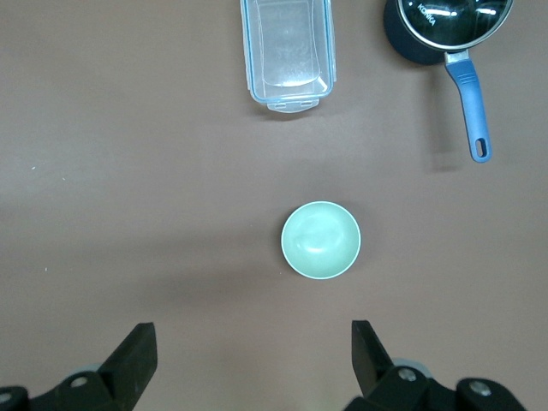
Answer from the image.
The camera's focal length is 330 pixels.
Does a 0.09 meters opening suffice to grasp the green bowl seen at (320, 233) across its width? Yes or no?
no

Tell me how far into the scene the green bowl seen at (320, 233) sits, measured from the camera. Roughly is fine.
roughly 61 centimeters

